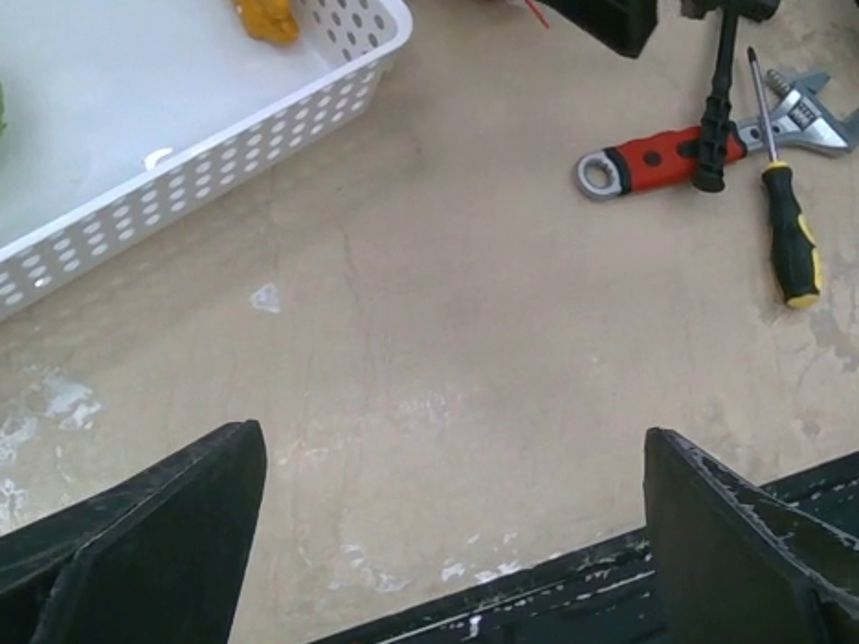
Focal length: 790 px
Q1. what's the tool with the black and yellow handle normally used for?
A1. It's a screwdriver, used for turning screws.

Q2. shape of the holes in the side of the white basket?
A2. small rounded ovals

Q3. Is the red-handled wrench at pixel 648,162 left or right of the gripper, and by how much, in centimeters? Count left as positive.
A3. -11.3

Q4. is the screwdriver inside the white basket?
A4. no, it's on the table

Q5. By how much should the gripper move forward to bring its tips level with the red-handled wrench at pixel 648,162, in centimeters?
A5. 34.7

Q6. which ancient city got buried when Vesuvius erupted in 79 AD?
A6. Pompeii

